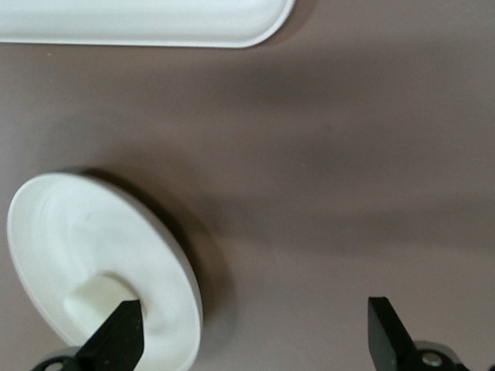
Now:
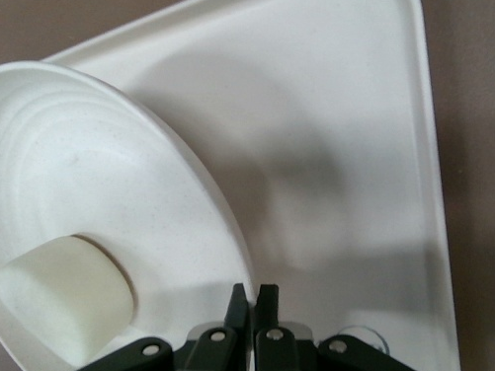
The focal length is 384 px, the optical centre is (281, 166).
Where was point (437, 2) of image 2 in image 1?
out of view
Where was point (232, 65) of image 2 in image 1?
out of view
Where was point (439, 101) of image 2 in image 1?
out of view
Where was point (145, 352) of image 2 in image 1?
on the gripper
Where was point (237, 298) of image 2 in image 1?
on the gripper
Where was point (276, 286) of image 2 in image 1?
on the gripper
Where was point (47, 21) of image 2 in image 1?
out of view
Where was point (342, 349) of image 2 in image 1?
on the gripper
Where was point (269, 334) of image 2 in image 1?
on the gripper
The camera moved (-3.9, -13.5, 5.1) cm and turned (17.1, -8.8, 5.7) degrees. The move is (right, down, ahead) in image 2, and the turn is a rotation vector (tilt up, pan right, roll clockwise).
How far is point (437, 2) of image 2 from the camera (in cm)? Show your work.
Same point in image 1: out of view, so can't triangulate
Depth by eye ≈ 13.8 cm
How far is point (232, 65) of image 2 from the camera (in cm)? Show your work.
Same point in image 1: out of view, so can't triangulate
Depth by eye ≈ 17.9 cm
